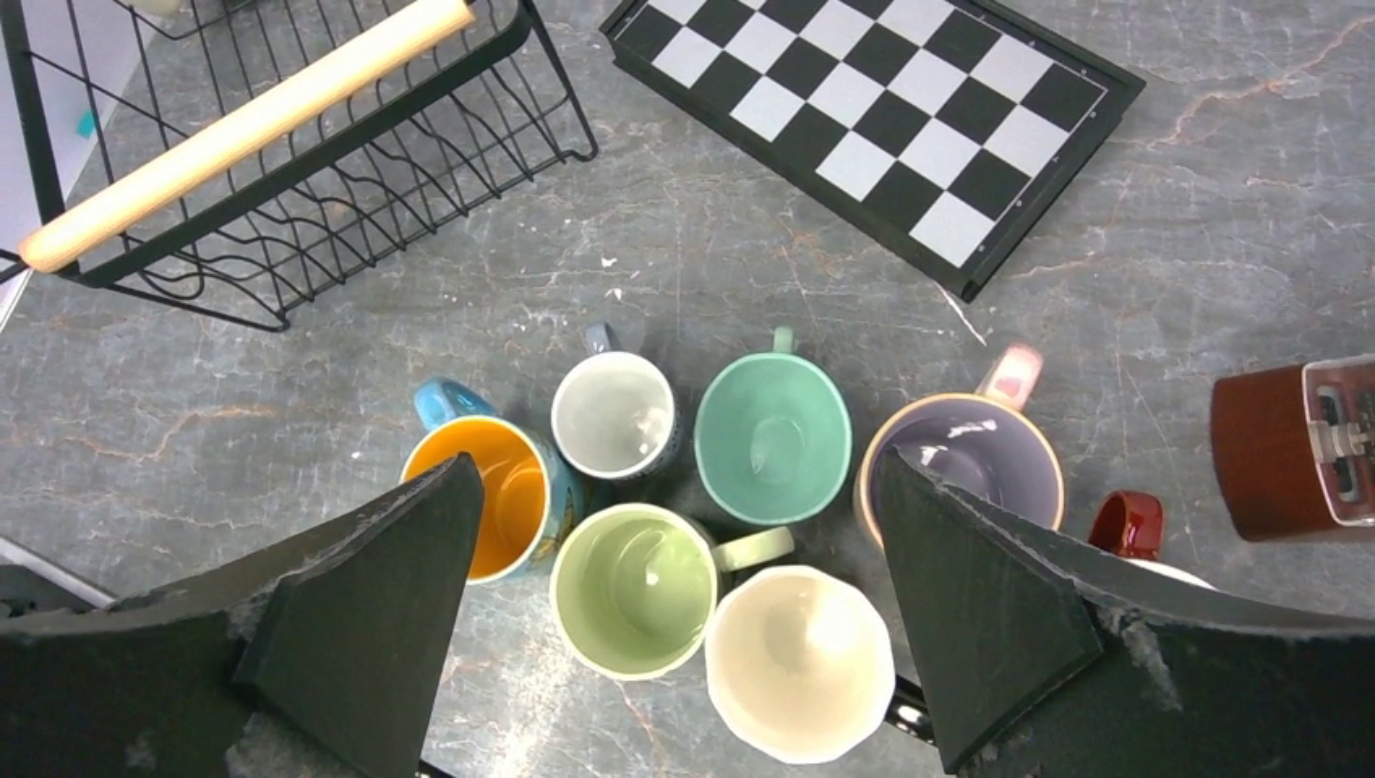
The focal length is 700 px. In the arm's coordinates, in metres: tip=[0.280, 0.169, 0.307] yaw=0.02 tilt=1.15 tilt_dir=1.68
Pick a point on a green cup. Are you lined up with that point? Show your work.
Green cup: at (771, 441)
Spot straight below the gripper: (765, 528)
Gap right in the picture ≈ -0.001 m
Gap up in the picture ≈ 0.057 m
Picture right, in the arm's axes = (cos(yaw), sin(yaw)) = (cos(0.02), sin(0.02)) = (1.000, 0.020)
Picture up, in the arm's axes = (-sin(yaw), cos(yaw)) = (-0.020, 1.000)
Move = gap right · picture right + gap up · picture up = -0.001 · (1.000, 0.020) + 0.057 · (-0.020, 1.000) = (-0.002, 0.057) m
Target = tip + move = (0.280, 0.169) + (-0.002, 0.057) = (0.278, 0.226) m
Length of the move = √((-0.002)² + 0.057²) = 0.057 m
Lined up (within 0.02 m)? 0.057 ≥ 0.02, so no
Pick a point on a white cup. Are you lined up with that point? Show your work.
White cup: at (613, 414)
Spot straight below the gripper: (765, 528)
Gap right in the picture ≈ -0.089 m
Gap up in the picture ≈ 0.068 m
Picture right, in the arm's axes = (cos(yaw), sin(yaw)) = (cos(0.02), sin(0.02)) = (1.000, 0.020)
Picture up, in the arm's axes = (-sin(yaw), cos(yaw)) = (-0.020, 1.000)
Move = gap right · picture right + gap up · picture up = -0.089 · (1.000, 0.020) + 0.068 · (-0.020, 1.000) = (-0.090, 0.066) m
Target = tip + move = (0.280, 0.169) + (-0.090, 0.066) = (0.190, 0.235) m
Length of the move = √((-0.090)² + 0.066²) = 0.112 m
Lined up (within 0.02 m)? 0.112 ≥ 0.02, so no
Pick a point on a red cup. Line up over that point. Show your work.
Red cup: at (1129, 525)
Spot straight below the gripper: (765, 528)
Gap right in the picture ≈ 0.173 m
Gap up in the picture ≈ -0.001 m
Picture right, in the arm's axes = (cos(yaw), sin(yaw)) = (cos(0.02), sin(0.02)) = (1.000, 0.020)
Picture up, in the arm's axes = (-sin(yaw), cos(yaw)) = (-0.020, 1.000)
Move = gap right · picture right + gap up · picture up = 0.173 · (1.000, 0.020) + (-0.001) · (-0.020, 1.000) = (0.173, 0.002) m
Target = tip + move = (0.280, 0.169) + (0.173, 0.002) = (0.453, 0.171) m
Length of the move = √(0.173² + 0.002²) = 0.173 m
Lined up before the move (within 0.02 m)? 0.173 ≥ 0.02, so no
